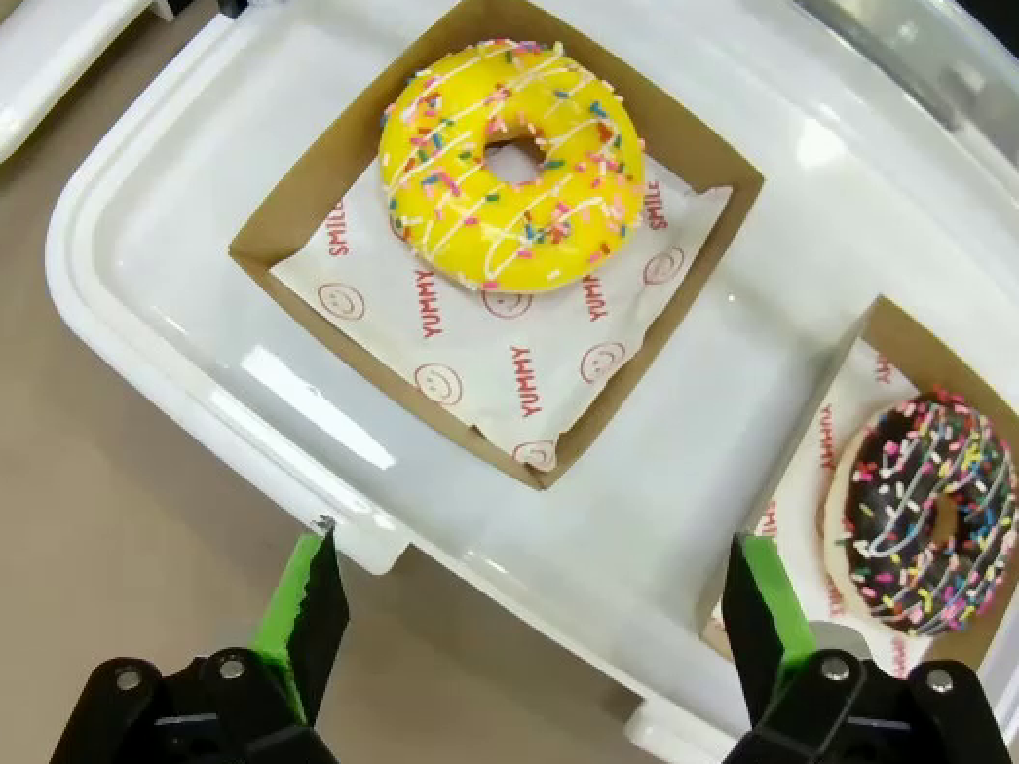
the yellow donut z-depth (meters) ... 0.225
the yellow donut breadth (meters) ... 0.089
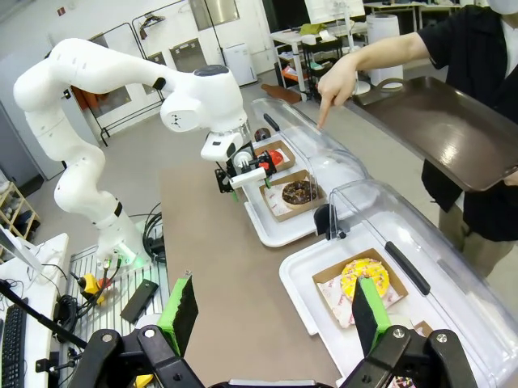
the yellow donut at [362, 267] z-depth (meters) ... 0.540
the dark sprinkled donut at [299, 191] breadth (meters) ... 0.088
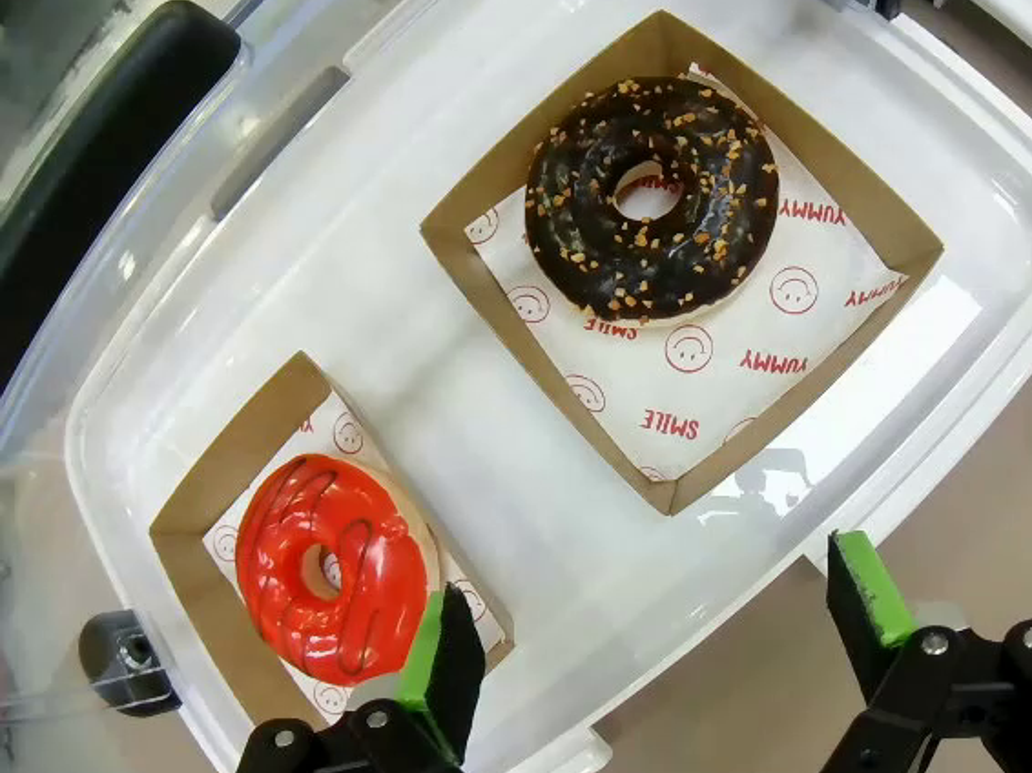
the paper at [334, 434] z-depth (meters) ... 0.263
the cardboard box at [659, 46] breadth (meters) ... 0.149
